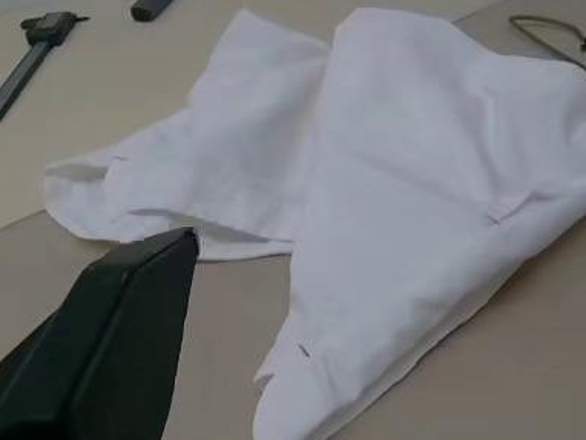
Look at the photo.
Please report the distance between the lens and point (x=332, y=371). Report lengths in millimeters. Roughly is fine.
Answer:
261 millimeters.
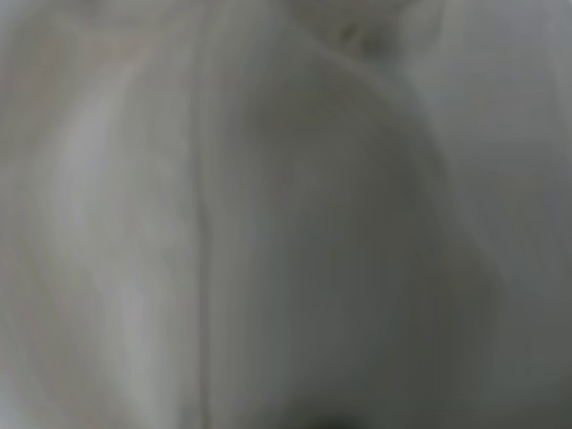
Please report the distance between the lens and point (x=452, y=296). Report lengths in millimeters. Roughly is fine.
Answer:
154 millimeters.
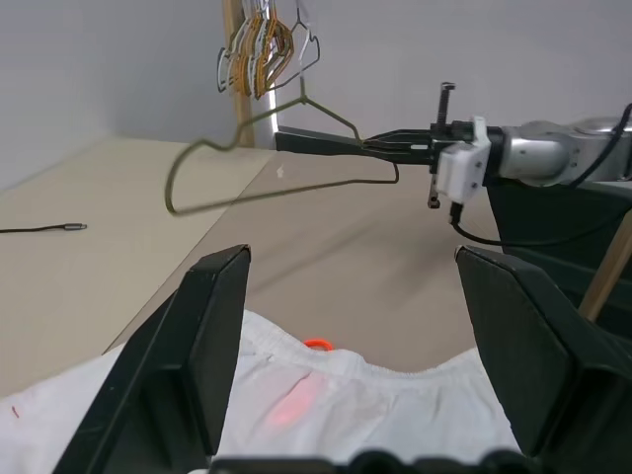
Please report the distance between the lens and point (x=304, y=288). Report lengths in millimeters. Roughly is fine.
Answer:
443 millimeters.
